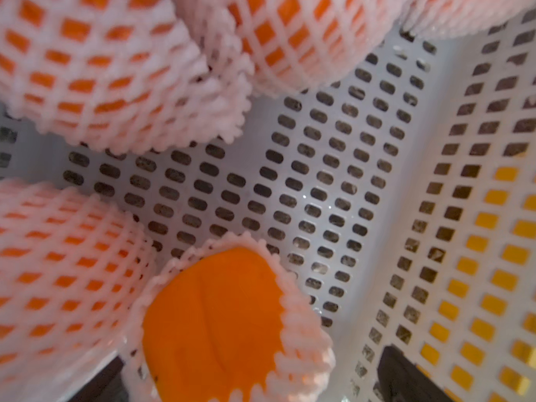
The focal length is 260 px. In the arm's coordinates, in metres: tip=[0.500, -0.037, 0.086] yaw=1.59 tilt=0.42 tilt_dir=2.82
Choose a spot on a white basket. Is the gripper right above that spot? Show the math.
White basket: pixel (327, 172)
Spot straight below the gripper: (242, 296)
Gap right in the picture ≈ 0.050 m
Gap up in the picture ≈ 0.068 m
Picture right, in the arm's axes = (cos(yaw), sin(yaw)) = (cos(1.59), sin(1.59)) = (-0.019, 1.000)
Picture up, in the arm's axes = (-sin(yaw), cos(yaw)) = (-1.000, -0.019)
Move = gap right × picture right + gap up × picture up = 0.050 × (-0.019, 1.000) + 0.068 × (-1.000, -0.019) = (-0.069, 0.049) m
New position = tip + move = (0.500, -0.037) + (-0.069, 0.049) = (0.431, 0.012) m
Distance to move = √((-0.069)² + 0.049²) = 0.085 m
Lined up (within 0.02 m)? 0.085 ≥ 0.02, so no
